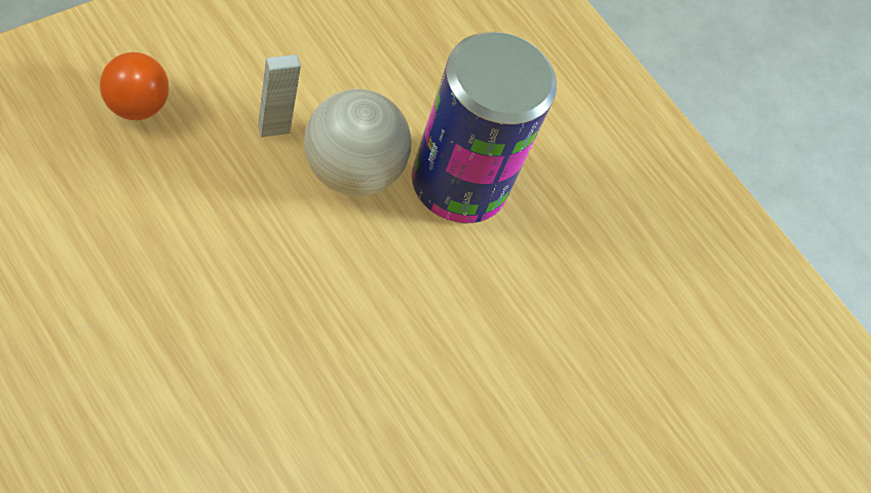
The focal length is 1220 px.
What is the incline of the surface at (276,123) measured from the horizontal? 90°
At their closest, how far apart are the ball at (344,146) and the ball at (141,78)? 9 cm
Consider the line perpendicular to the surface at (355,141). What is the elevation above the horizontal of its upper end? 55°
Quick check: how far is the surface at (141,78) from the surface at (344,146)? 13 cm
